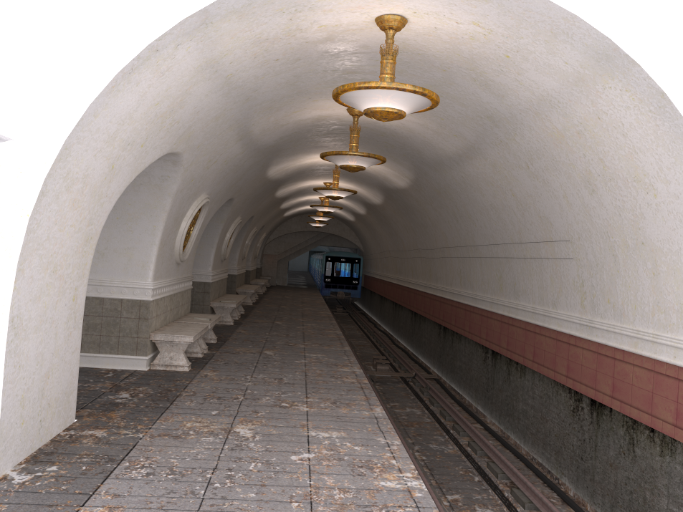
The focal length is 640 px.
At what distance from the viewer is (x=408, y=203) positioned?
16167 mm

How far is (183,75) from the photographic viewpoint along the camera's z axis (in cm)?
562

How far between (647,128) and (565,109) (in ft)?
3.44

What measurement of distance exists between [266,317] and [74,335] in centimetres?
1138

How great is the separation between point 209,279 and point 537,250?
824 cm

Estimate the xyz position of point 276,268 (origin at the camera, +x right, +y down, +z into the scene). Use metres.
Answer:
(-3.59, 0.67, 35.09)

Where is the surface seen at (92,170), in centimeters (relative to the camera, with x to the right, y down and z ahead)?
(-209, -72, 537)

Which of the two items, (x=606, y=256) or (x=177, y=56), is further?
(x=606, y=256)

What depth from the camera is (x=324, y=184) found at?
19.2 meters

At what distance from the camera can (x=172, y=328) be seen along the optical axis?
9.70 meters

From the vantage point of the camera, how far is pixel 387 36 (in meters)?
5.90

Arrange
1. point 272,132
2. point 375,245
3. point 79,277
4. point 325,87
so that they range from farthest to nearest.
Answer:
point 375,245 > point 272,132 > point 325,87 > point 79,277

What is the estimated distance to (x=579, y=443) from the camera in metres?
7.98

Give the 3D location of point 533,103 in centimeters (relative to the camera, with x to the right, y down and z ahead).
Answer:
(203, -161, 667)

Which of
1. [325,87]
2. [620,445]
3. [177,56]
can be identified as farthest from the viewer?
[325,87]

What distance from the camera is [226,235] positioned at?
15905 millimetres

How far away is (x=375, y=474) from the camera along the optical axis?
5211mm

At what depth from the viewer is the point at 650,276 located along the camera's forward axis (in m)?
6.30

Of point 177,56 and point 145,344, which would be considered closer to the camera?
point 177,56

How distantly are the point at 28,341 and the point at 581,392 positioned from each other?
616 centimetres

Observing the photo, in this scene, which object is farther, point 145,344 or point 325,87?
point 145,344

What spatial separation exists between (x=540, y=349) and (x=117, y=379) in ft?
19.2

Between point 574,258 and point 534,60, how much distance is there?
10.0 ft
